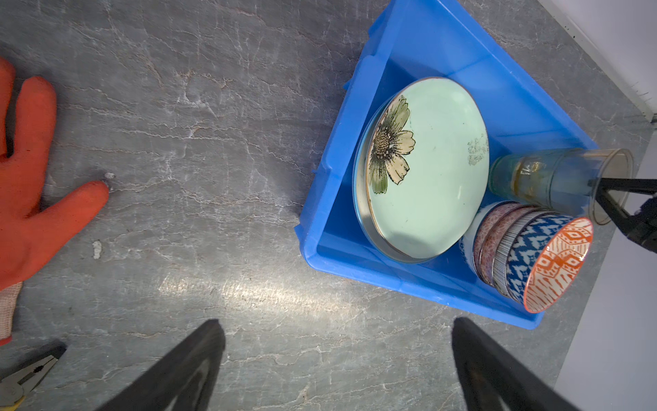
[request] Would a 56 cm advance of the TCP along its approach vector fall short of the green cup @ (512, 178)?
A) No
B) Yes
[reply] A
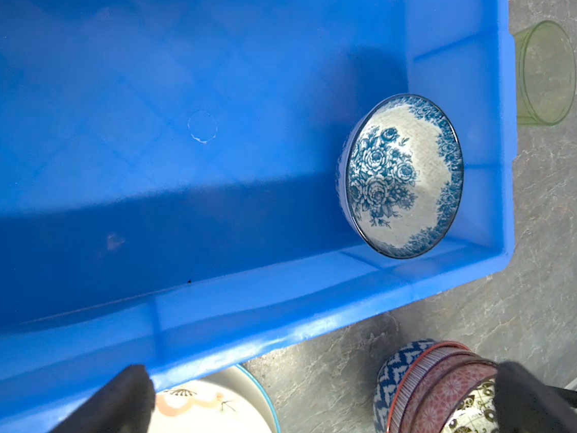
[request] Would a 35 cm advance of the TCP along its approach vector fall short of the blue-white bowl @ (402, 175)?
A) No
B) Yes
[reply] A
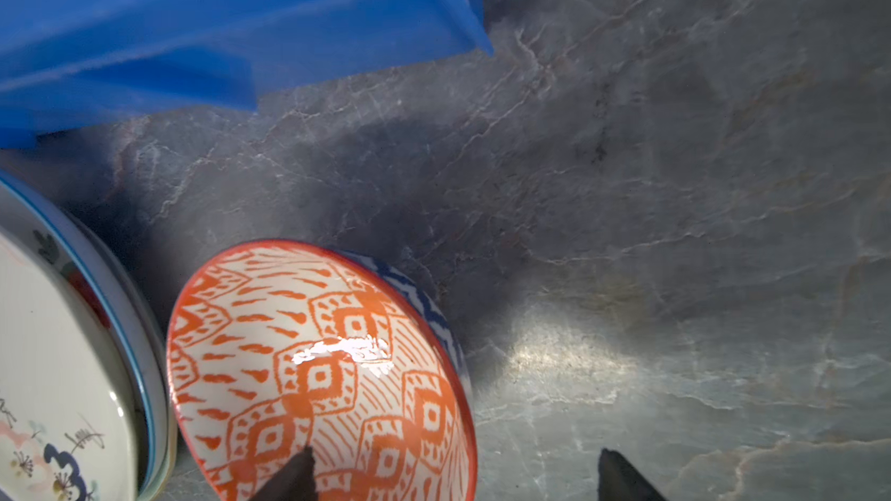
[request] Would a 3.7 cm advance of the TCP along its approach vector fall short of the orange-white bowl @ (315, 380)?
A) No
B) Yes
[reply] B
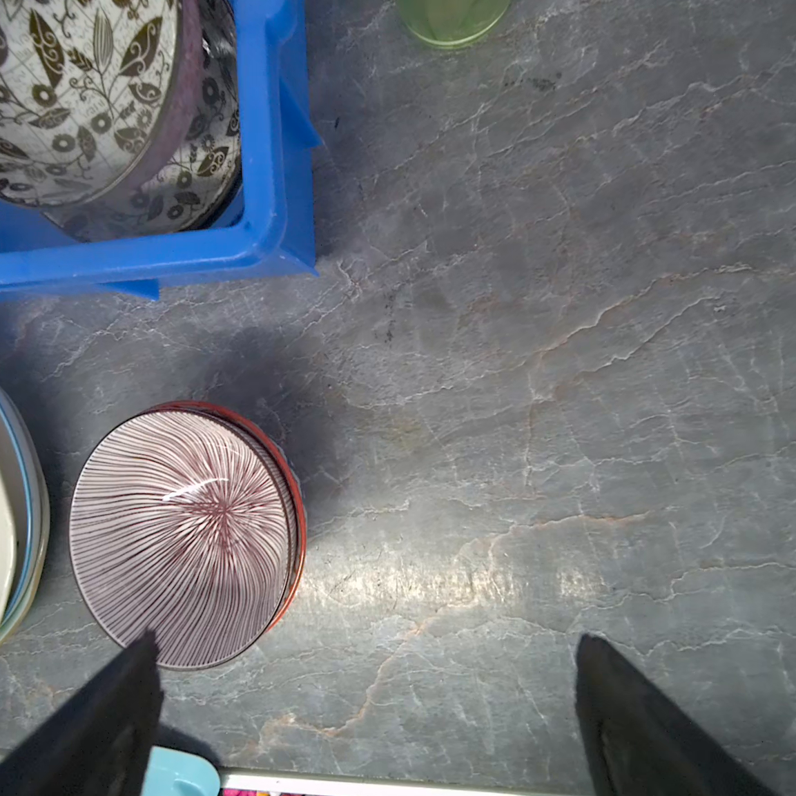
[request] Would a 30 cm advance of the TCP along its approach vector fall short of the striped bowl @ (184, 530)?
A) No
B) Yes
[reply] A
